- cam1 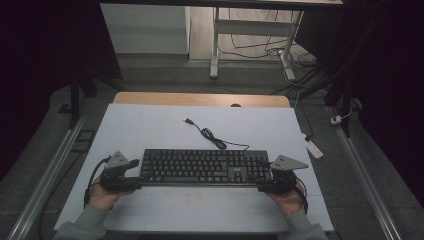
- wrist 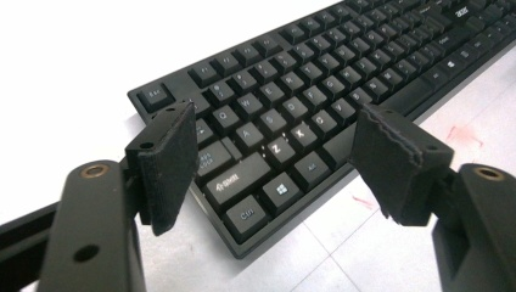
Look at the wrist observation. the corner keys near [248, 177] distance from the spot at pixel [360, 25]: 17.6 cm.
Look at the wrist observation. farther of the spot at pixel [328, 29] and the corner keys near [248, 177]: The spot at pixel [328, 29].
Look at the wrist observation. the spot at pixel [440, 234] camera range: 7.2 cm.
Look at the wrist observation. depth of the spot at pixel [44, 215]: 6.8 cm.
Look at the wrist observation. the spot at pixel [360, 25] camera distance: 23.0 cm.
